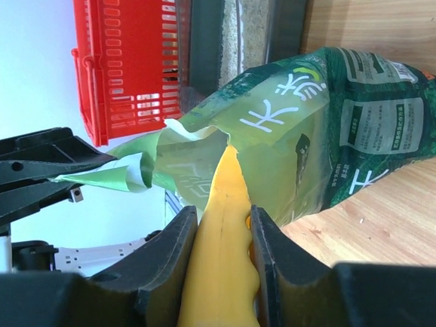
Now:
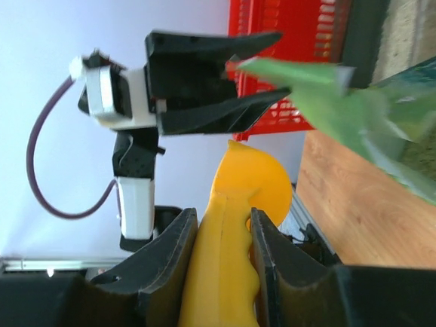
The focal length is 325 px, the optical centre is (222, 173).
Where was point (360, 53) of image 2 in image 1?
[206, 51]
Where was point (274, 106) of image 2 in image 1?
[134, 107]
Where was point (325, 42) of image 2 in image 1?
[172, 41]
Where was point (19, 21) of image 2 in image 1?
out of view
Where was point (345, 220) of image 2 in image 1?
hidden
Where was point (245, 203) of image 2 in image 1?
moved
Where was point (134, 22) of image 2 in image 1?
out of view
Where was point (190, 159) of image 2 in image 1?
hidden
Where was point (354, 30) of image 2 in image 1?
[198, 29]
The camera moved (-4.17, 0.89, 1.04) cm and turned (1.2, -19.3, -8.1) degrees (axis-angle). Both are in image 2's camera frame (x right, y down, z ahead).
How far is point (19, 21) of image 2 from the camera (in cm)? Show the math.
In image 1: out of view, so can't triangulate
Estimated depth: about 78.7 cm
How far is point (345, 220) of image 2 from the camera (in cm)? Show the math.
In image 1: hidden, so can't triangulate
Estimated depth: about 68.0 cm
